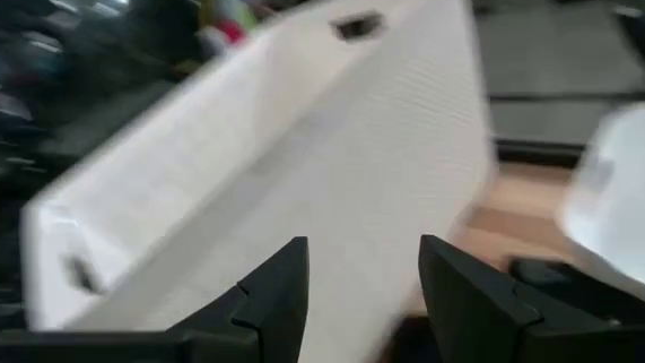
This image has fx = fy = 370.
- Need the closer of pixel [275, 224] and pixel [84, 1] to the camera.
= pixel [275, 224]
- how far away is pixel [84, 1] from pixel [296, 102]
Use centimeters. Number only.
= 348.3
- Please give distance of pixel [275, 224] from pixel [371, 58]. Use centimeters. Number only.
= 12.2
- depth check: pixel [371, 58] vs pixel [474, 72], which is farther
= pixel [474, 72]
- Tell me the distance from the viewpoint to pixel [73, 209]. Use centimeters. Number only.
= 39.4
